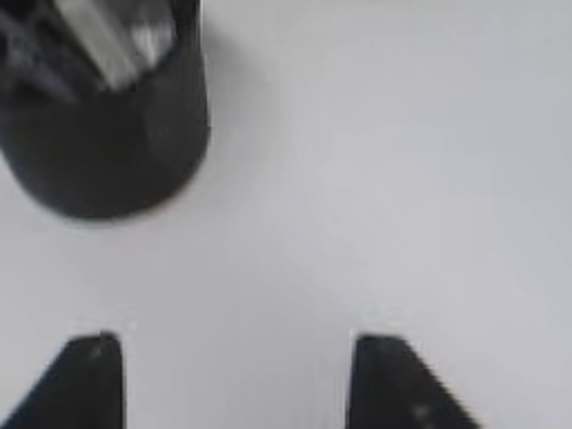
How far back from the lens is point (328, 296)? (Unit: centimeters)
Somewhere near 39.2 cm.
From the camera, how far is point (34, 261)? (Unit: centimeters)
Its depth is about 39.6 cm.
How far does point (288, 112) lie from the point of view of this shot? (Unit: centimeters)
Roughly 42.0 cm.
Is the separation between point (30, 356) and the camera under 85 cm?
yes
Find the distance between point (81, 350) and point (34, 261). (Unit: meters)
0.290 m or so.
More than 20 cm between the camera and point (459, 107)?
yes
